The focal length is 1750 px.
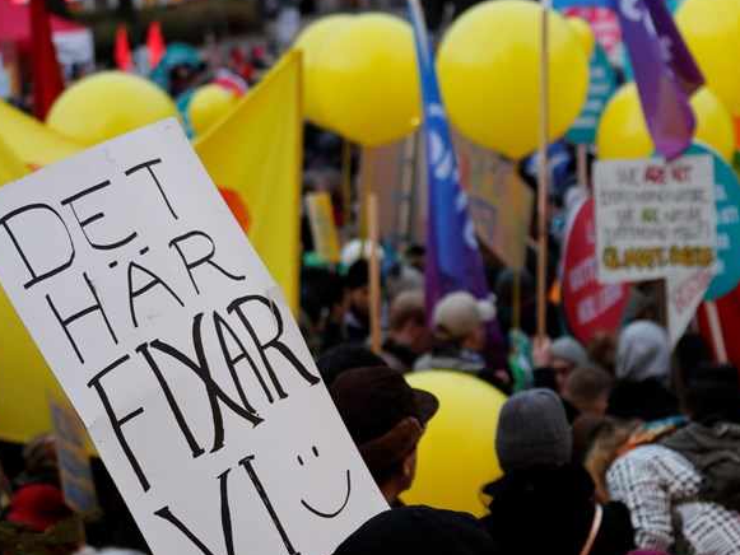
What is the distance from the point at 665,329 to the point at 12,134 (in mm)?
3041

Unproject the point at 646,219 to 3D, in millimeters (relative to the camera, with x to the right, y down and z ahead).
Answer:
(1210, -254, 7615)

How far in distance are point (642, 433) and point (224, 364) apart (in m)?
2.05

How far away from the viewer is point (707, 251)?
7532 mm

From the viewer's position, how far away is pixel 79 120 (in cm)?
1019

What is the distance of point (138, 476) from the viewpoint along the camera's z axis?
2.87m

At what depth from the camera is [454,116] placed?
9523mm

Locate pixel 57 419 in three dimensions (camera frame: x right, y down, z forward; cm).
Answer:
(-111, 51, 632)

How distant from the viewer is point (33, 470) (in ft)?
20.8

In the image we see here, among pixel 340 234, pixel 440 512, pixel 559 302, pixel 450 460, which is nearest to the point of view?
pixel 440 512

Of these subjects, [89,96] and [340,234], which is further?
[340,234]

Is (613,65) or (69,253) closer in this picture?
(69,253)

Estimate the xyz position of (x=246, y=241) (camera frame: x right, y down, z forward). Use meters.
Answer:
(-0.22, -0.07, 3.18)

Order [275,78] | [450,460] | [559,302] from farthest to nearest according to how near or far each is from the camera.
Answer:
[559,302] > [275,78] > [450,460]

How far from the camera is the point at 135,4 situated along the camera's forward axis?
62.5m

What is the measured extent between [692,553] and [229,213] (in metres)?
1.76

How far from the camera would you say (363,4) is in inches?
2451

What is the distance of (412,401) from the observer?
3.63 metres

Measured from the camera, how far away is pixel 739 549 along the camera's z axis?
4.27 m

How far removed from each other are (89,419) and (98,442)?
43 millimetres

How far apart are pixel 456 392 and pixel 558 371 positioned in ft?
8.17

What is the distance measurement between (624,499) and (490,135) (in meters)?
5.27

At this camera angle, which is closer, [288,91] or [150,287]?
[150,287]
